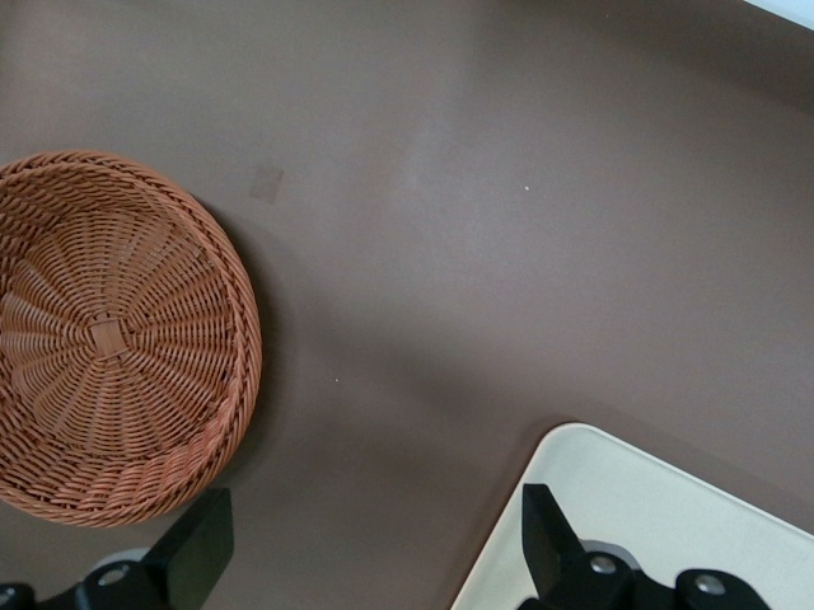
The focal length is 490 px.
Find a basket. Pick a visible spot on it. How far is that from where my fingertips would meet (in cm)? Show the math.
Where the fingertips would meet: at (374, 470), depth ≈ 16.3 cm
Basket: at (131, 327), depth ≈ 42.2 cm
Forward = object depth − fingertip depth = 42.2 − 16.3 = 25.9 cm
Right of the fingertips ≈ -22.8 cm
Down from the fingertips ≈ -4.0 cm
Straight-line distance = √(forward² + right² + down²) = √(25.9² + (-22.8)² + (-4.0)²) = 34.7 cm
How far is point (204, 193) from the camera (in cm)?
42.0
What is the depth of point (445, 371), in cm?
41.2
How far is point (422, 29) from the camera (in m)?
0.396
